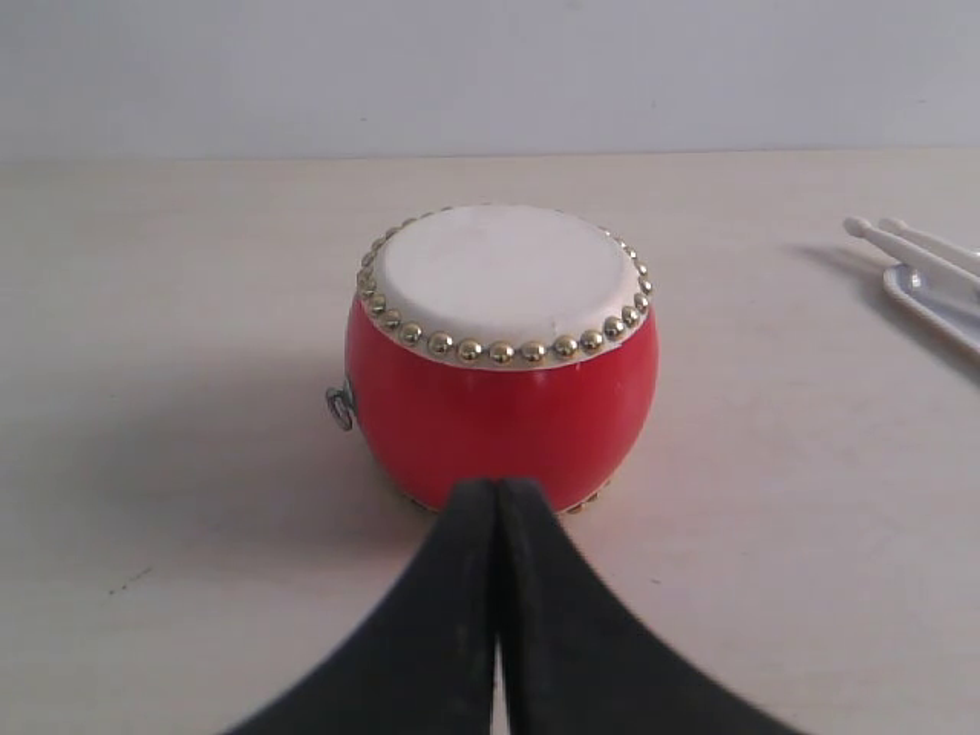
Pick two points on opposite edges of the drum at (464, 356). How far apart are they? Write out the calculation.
Physical size ≈ 13.2 cm
Endpoints: (344, 353), (657, 361)
Apparent size = √((657 - 344)² + (361 - 353)²) = 313 px
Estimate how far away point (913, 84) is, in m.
0.673
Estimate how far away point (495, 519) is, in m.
0.100
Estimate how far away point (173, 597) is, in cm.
30.5
